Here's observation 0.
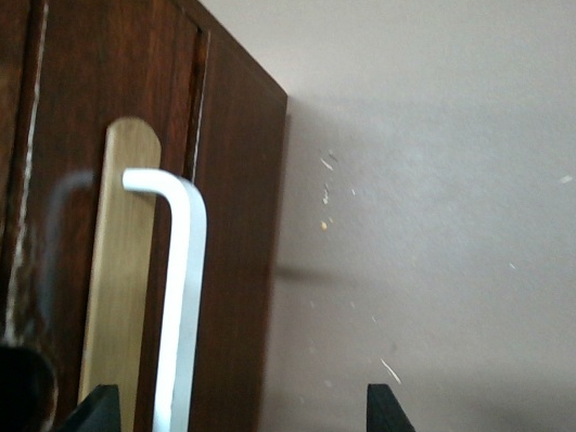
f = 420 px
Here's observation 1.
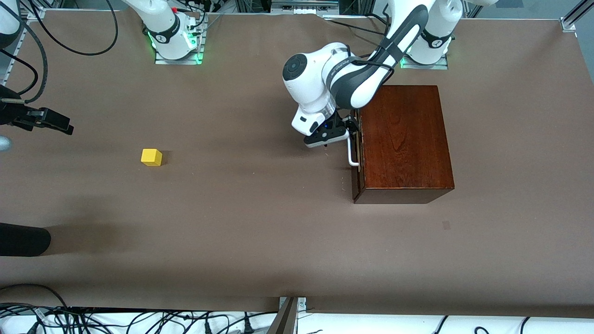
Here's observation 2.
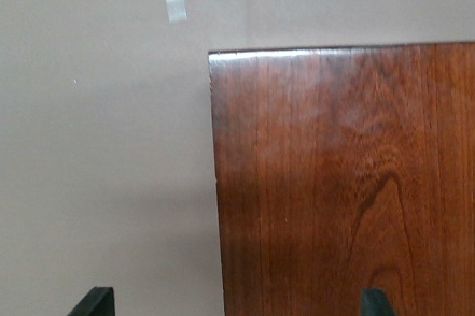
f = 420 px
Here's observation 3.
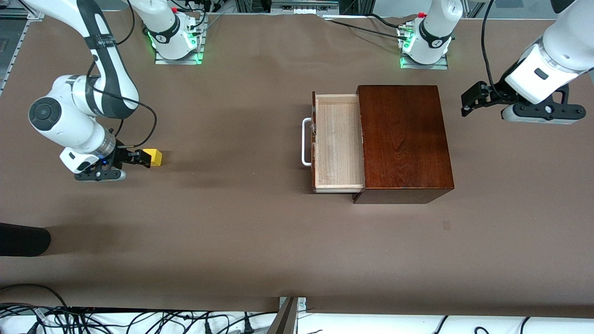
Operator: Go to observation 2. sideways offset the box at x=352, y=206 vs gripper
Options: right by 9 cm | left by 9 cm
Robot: right by 9 cm
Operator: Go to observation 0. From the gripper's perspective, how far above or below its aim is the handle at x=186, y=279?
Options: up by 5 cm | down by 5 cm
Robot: up by 5 cm
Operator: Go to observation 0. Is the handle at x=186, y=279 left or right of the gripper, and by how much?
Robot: Left by 2 cm.
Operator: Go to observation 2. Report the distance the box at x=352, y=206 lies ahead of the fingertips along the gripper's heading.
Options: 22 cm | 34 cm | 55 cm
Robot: 22 cm
